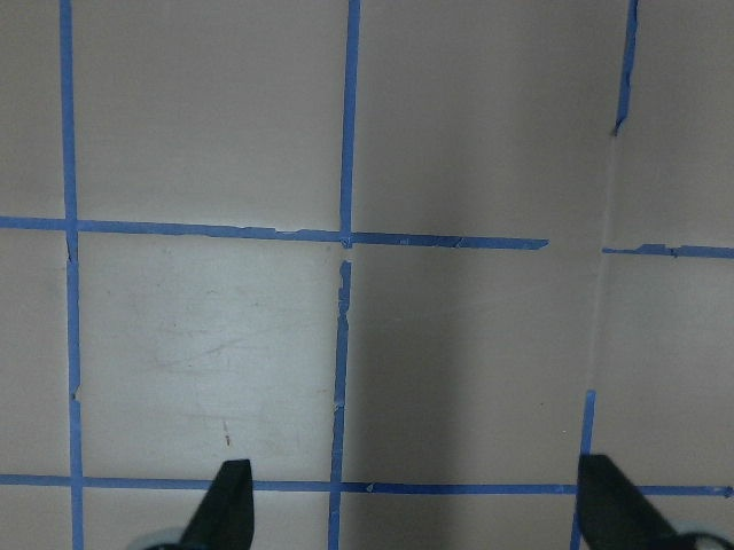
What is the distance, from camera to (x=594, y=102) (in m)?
0.47

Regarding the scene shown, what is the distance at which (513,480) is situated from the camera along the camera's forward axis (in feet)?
1.70

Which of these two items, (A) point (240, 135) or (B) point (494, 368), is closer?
(A) point (240, 135)

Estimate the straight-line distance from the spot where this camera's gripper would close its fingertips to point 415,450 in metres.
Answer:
0.37

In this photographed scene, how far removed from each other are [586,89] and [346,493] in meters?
0.43

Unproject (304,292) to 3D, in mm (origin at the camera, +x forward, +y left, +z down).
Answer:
(484, 60, 14)

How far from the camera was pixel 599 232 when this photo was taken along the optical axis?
0.49m

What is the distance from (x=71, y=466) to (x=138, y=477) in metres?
0.06

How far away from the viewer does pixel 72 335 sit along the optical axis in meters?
0.48

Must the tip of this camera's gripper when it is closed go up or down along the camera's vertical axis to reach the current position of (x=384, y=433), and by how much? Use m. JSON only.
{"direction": "down", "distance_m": 0.092}

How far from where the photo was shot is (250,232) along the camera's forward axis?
1.558 ft

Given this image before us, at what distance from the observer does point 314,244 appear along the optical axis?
0.48m

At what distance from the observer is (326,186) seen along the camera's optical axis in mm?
473

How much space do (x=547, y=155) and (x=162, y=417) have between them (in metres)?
0.43

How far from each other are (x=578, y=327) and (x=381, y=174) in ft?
0.77

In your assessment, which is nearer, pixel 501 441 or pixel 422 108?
pixel 422 108

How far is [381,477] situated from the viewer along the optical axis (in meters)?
0.51

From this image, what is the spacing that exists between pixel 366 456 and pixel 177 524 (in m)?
0.19

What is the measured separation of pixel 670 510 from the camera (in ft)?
1.74

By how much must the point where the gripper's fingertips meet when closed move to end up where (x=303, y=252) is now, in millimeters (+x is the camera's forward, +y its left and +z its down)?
(319, 73, -80)

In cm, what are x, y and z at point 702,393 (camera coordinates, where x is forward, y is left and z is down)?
(51.7, -32.4, 11.4)

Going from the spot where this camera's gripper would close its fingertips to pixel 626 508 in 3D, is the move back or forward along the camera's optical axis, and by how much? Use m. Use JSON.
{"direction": "back", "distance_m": 0.043}

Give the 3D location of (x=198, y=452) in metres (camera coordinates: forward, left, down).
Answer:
(0.499, 0.161, 0.164)

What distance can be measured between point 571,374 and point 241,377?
312 mm

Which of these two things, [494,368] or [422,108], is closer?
[422,108]
